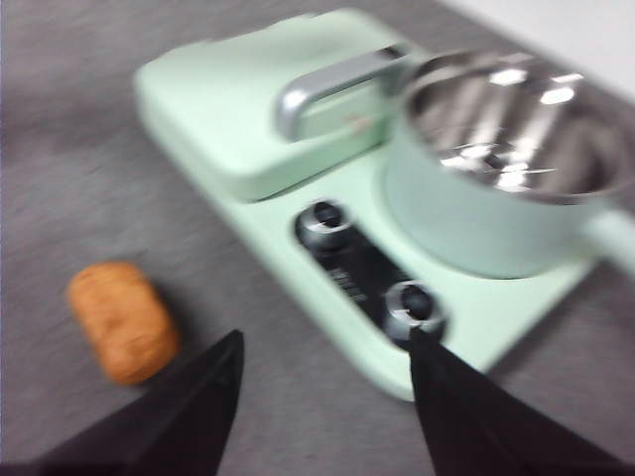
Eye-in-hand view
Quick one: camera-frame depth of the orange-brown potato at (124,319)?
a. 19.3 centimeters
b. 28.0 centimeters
b.
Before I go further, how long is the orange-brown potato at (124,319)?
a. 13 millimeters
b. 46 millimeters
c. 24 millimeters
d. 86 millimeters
d.
